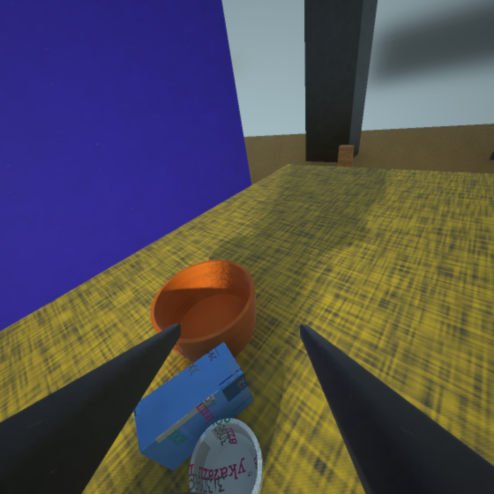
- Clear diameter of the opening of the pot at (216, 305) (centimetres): 11
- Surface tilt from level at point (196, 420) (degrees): 90
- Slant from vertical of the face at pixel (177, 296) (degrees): 7
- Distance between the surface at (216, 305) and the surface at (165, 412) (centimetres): 15
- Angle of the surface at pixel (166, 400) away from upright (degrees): 90
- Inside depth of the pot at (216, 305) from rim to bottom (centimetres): 6
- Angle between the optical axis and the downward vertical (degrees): 55
